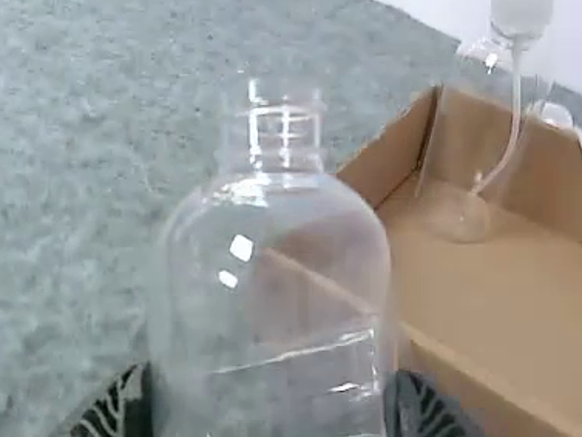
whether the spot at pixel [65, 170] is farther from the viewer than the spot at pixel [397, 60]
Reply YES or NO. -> NO
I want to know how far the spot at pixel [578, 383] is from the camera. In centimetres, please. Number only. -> 30.5
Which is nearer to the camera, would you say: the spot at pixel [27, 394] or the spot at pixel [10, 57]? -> spot at pixel [27, 394]
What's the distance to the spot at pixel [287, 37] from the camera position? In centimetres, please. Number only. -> 49.5
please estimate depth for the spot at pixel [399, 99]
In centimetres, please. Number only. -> 45.6
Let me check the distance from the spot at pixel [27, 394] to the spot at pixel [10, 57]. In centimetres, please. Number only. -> 24.8
